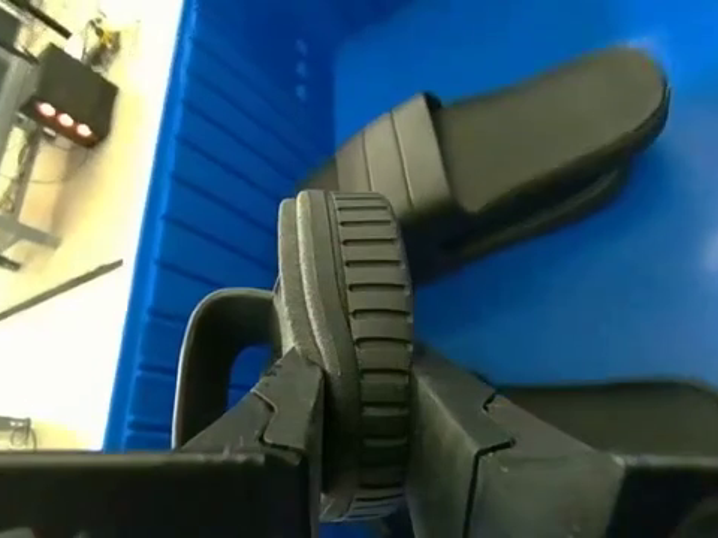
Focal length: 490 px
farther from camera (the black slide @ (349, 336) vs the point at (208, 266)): point at (208, 266)
